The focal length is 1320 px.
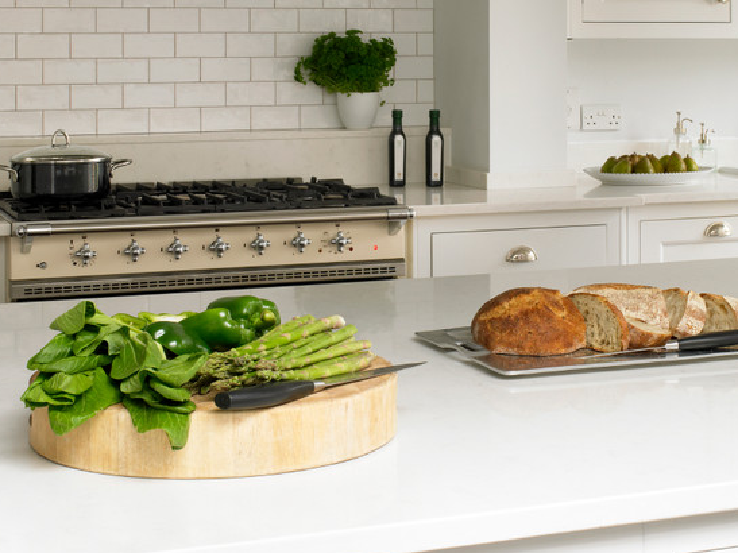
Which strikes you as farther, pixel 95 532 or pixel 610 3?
pixel 610 3

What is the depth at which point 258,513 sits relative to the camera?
131cm

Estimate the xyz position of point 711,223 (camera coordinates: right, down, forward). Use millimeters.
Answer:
(1098, -170, 4199)

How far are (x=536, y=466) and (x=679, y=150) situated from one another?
11.9ft

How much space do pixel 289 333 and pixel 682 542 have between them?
50 centimetres

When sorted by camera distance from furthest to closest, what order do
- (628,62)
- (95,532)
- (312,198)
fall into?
(628,62)
(312,198)
(95,532)

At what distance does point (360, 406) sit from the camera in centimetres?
147

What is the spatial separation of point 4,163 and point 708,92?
2586 mm

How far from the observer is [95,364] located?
1430 millimetres

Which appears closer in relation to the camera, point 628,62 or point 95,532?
point 95,532

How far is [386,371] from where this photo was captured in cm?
156

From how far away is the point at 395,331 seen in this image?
220 centimetres

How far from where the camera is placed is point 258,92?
175 inches

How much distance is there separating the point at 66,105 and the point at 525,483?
319 centimetres

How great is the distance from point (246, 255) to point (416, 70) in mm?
1264

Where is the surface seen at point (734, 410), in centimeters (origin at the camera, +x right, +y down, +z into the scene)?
(46, 17, 165)

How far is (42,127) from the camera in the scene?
4.24 m

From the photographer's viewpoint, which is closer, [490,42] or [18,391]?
[18,391]

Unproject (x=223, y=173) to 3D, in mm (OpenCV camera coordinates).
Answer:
(-481, -342, 4387)

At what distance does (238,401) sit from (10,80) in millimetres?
3061

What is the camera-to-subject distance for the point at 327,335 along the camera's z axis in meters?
1.57

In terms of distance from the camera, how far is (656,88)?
4916 mm

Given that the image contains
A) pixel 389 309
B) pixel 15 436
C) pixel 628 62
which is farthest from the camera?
pixel 628 62
